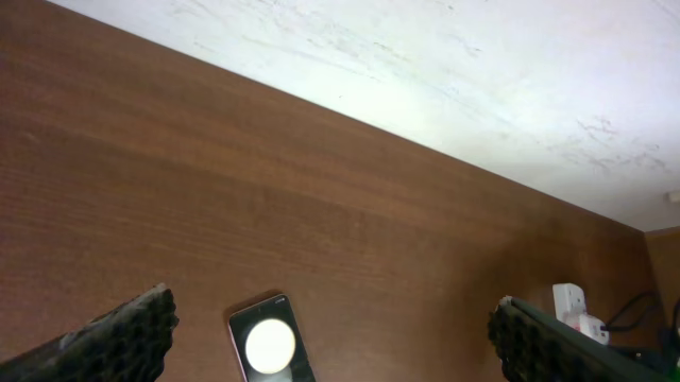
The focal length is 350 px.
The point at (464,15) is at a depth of 36 centimeters.
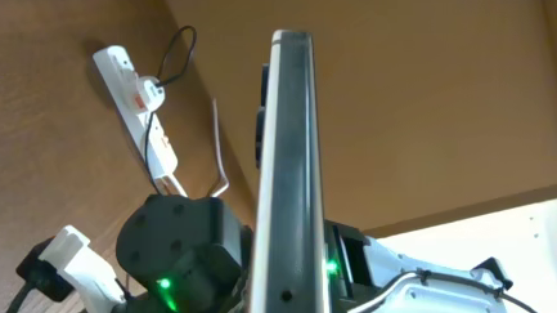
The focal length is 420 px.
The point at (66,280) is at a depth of 31 centimeters.
